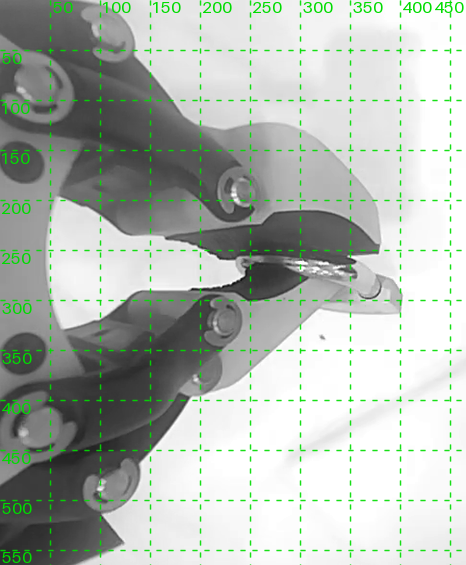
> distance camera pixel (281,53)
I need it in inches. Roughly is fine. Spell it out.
seven inches
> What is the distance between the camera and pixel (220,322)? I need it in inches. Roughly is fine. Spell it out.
four inches
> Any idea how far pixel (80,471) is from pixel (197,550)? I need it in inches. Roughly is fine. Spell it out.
nine inches
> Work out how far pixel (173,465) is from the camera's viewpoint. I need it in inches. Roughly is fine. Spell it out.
ten inches
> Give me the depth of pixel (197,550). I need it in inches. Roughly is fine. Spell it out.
eleven inches
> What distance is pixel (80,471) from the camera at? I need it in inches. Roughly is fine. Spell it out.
three inches
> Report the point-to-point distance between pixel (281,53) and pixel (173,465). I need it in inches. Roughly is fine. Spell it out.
eight inches
